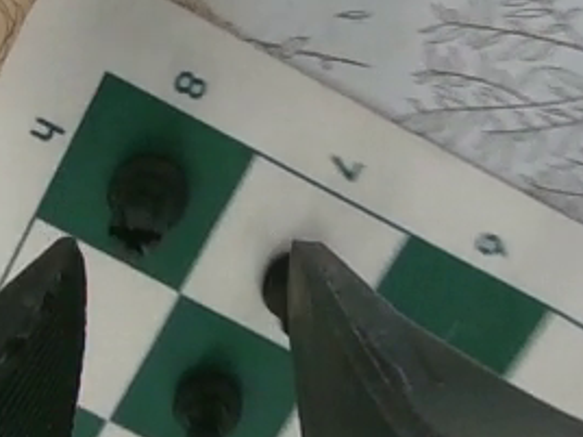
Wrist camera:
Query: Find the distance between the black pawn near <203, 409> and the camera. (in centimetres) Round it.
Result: Approx. 21 cm.
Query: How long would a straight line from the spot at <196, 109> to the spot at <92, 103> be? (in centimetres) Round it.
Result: Approx. 2 cm.
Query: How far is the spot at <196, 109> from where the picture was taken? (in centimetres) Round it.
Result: Approx. 20 cm.
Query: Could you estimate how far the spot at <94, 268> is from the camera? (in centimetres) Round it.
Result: Approx. 21 cm.
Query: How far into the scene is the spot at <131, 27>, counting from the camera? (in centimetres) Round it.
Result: Approx. 19 cm.
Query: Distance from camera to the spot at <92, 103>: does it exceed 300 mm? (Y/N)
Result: N.
